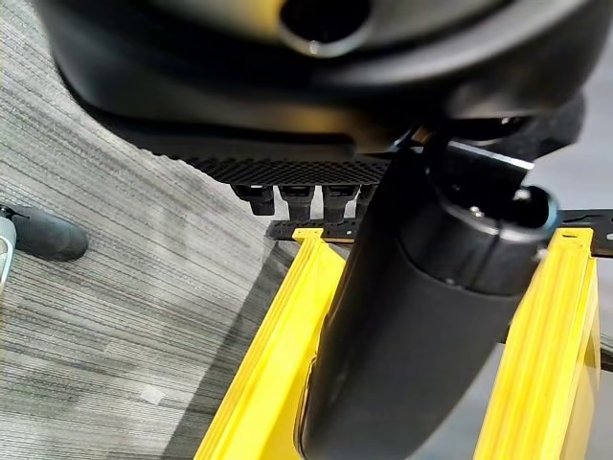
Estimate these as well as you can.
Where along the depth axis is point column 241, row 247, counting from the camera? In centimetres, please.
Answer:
Estimated at 69.9 cm.
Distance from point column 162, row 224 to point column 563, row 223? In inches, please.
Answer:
The distance is about 25.6 in.
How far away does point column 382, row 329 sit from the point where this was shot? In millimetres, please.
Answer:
Close to 74 mm.
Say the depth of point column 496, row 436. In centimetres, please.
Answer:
28.1 cm or so.
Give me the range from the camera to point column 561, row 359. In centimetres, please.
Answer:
Somewhere near 27.2 cm.
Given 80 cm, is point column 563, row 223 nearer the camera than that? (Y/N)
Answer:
Y
